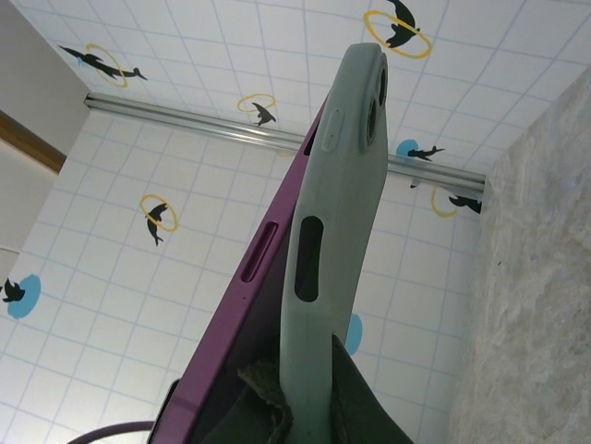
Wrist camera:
Looking through the camera, the spot at (535, 270) is about 44.7 cm away.
The depth of the pale grey-green case at (325, 268) is 7.3 cm.
The photo places the spot at (203, 131) at a depth of 85.3 cm.
